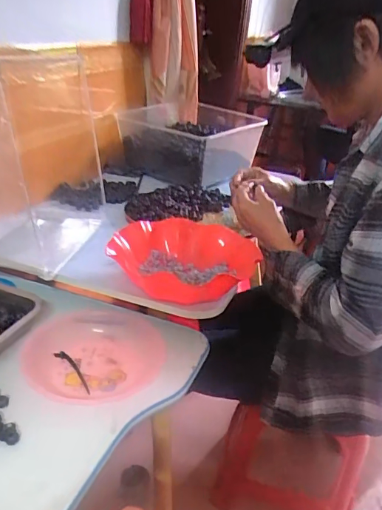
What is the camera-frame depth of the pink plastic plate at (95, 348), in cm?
63.2
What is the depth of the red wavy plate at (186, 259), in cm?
70.1
